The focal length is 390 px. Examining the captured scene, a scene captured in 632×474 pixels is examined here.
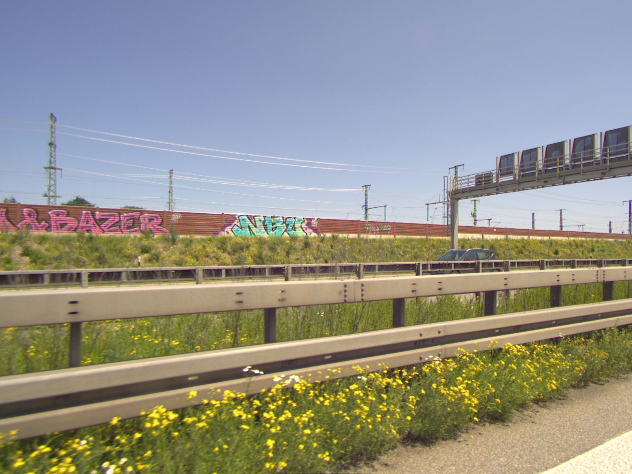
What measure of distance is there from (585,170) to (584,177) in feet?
2.22

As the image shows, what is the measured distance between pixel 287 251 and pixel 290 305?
32008 mm

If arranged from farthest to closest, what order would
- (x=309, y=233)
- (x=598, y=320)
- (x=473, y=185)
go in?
(x=309, y=233), (x=473, y=185), (x=598, y=320)

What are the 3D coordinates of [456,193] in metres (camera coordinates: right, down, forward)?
(12.19, -3.63, 33.15)

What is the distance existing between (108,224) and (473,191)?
3009 centimetres

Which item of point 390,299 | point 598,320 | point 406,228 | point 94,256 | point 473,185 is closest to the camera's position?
point 390,299

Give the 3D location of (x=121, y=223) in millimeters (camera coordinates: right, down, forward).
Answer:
(-16085, -1034, 33093)

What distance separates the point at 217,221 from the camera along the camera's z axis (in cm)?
3655

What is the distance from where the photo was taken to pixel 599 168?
73.7 ft

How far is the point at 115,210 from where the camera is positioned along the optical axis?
32931 millimetres

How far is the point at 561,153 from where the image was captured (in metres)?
25.9

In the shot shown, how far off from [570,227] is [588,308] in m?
68.9

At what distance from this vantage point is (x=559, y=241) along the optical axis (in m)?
55.6

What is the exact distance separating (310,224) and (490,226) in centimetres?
2782

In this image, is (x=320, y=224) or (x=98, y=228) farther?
(x=320, y=224)

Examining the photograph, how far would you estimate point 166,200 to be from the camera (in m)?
66.1

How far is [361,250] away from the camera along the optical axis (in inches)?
1539

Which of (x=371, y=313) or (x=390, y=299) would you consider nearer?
(x=390, y=299)

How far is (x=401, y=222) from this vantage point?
4628cm

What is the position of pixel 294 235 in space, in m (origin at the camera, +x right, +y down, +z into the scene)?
(-2.06, -0.14, 37.87)

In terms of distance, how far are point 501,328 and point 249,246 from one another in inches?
1217

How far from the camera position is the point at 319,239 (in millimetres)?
38937

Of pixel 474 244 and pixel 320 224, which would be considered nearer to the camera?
pixel 320 224
